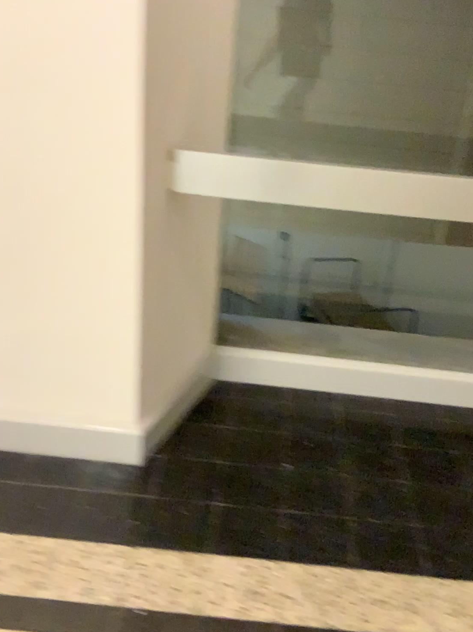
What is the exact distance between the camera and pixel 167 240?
210 cm

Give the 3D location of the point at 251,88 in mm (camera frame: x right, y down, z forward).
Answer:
(49, -749, 2262)

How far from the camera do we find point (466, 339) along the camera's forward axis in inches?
112

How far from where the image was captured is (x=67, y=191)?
1.87 meters

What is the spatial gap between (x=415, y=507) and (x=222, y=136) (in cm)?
134

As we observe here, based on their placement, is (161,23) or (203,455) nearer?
(161,23)

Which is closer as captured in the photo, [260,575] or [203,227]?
[260,575]

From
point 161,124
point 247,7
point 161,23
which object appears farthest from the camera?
point 247,7

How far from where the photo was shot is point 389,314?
2870mm

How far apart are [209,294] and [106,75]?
0.92 m

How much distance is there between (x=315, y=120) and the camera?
230cm

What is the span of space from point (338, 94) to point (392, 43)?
0.23 metres

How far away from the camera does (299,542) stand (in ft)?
6.27

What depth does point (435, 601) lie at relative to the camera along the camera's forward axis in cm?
175

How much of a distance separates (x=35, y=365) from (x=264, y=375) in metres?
0.90

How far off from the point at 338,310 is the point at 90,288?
1.22m

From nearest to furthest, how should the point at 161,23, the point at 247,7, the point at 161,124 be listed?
the point at 161,23 → the point at 161,124 → the point at 247,7

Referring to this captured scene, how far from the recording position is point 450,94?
7.27ft

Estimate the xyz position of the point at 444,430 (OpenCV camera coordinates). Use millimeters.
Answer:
(766, 420, 2483)

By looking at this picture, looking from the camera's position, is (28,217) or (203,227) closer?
(28,217)

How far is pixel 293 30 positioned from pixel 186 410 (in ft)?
4.34

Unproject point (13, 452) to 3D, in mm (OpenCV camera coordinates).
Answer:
(-706, 432, 2187)

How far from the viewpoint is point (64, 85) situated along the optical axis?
5.75ft
